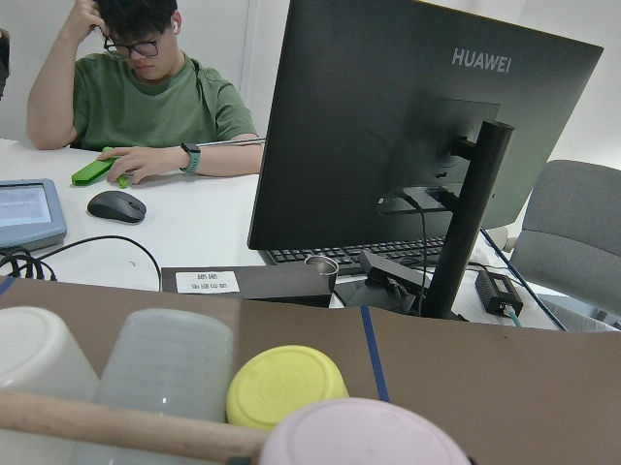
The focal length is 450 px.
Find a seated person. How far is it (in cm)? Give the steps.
Pixel: (146, 97)
Edges: (30, 92), (237, 92)
Size in pixels = 237 - 30 = 207 px
True size: about 50.5 cm
Depth = focal length * true size / size in pixels = 450 * 50.5 / 207 = 109.8 cm
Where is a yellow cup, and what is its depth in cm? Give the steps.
Pixel: (285, 385)
Edges: (226, 406), (334, 362)
Size in pixels = sqrt((334 - 226)^2 + (406 - 362)^2) = 117 px
True size: about 5.6 cm
Depth = focal length * true size / size in pixels = 450 * 5.6 / 117 = 21.5 cm
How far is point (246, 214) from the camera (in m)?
0.957
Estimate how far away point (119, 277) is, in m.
0.694
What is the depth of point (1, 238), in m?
0.674
